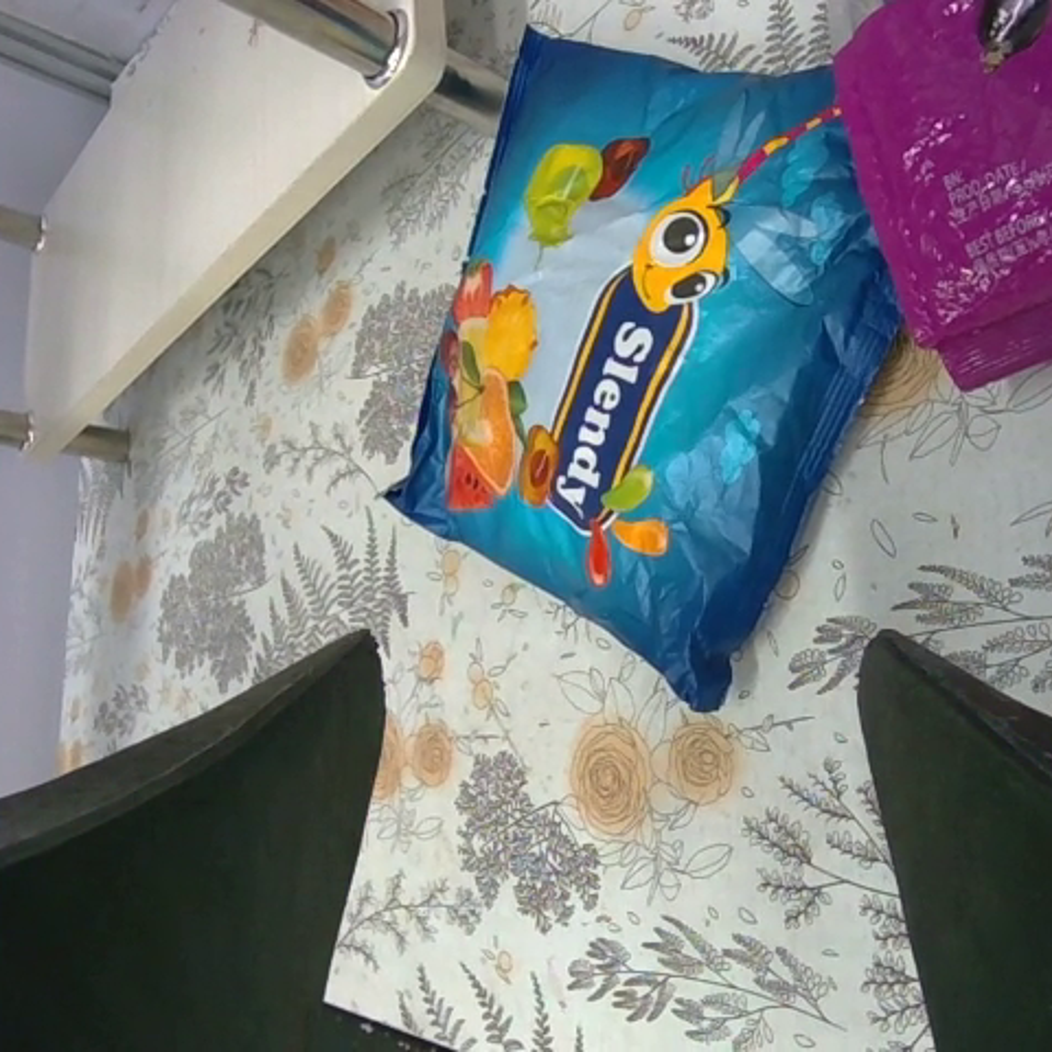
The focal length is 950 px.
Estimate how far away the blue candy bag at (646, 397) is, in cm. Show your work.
True size ≈ 17.9 cm
Endpoints: (582, 613), (743, 75)
Size in the image = √((743 - 582)² + (613 - 75)²) = 562 px
Depth = focal length · true size / size in the image = 950 · 17.9 / 562 = 30.3 cm
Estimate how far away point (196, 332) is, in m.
0.64
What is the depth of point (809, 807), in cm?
27.6
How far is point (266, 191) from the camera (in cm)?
43.1
